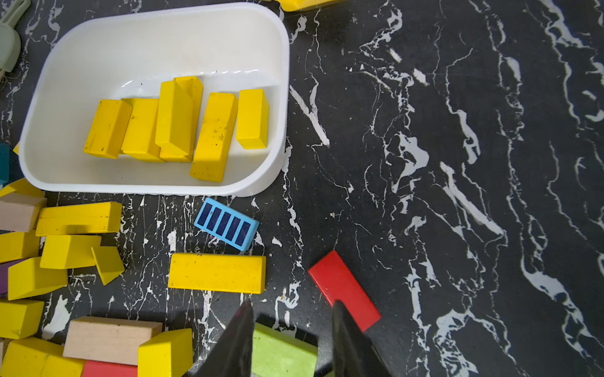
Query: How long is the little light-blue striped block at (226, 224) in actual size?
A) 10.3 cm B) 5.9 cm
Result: B) 5.9 cm
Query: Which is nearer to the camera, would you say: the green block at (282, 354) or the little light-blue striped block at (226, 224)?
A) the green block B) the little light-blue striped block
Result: A) the green block
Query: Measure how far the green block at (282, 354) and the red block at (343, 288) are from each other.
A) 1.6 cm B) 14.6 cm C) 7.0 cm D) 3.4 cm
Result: C) 7.0 cm
